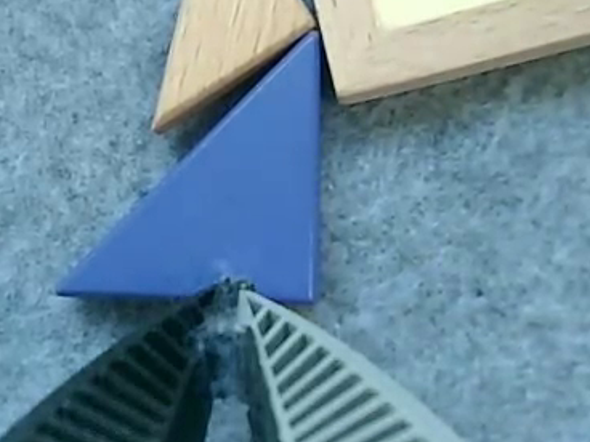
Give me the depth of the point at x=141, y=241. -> 0.123 meters
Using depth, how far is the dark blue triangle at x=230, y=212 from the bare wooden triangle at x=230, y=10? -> 0.035 meters
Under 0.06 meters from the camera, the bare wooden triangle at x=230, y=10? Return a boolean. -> false
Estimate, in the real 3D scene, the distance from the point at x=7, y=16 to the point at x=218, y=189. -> 0.057 meters
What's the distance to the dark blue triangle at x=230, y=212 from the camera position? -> 0.122 meters
